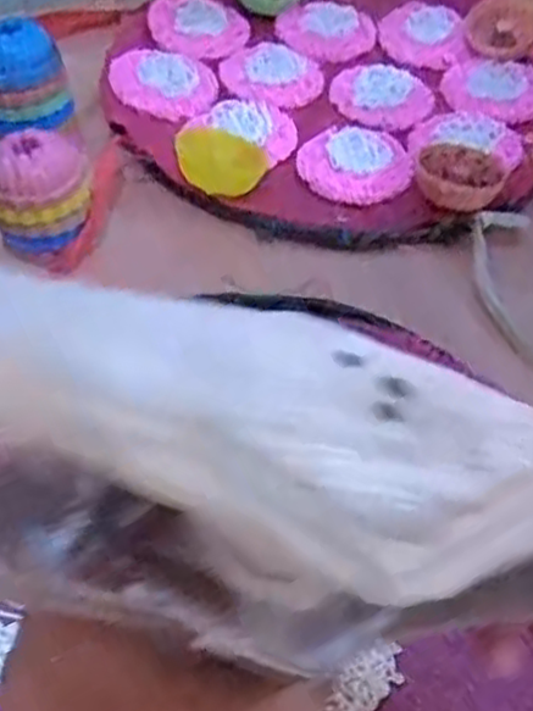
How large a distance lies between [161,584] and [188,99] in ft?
1.81

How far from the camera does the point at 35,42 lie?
603 millimetres

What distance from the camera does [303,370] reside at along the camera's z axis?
16.8cm

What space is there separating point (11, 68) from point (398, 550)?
1.706ft

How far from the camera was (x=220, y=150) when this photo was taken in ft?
2.01

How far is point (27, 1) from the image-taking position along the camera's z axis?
0.88 m

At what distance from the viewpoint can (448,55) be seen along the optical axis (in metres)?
0.73

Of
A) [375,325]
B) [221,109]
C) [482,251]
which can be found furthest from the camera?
[221,109]

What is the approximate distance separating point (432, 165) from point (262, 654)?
49.1 cm

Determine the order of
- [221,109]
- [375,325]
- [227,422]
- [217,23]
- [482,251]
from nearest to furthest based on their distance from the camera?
[227,422] < [375,325] < [482,251] < [221,109] < [217,23]

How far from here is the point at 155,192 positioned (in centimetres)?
61.1

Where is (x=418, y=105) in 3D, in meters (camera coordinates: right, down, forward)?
(0.116, -0.186, 0.675)

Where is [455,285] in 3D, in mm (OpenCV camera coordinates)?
(121, -44, 558)

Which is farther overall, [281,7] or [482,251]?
[281,7]

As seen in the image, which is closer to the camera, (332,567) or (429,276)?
(332,567)

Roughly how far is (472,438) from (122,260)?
1.396 feet

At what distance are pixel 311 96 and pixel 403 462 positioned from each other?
567 millimetres

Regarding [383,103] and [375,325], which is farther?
[383,103]

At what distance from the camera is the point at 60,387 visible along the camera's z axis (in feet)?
0.47

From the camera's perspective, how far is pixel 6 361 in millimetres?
141

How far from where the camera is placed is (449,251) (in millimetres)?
575

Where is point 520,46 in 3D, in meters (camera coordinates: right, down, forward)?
(0.206, -0.247, 0.727)

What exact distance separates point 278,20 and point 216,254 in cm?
26.7
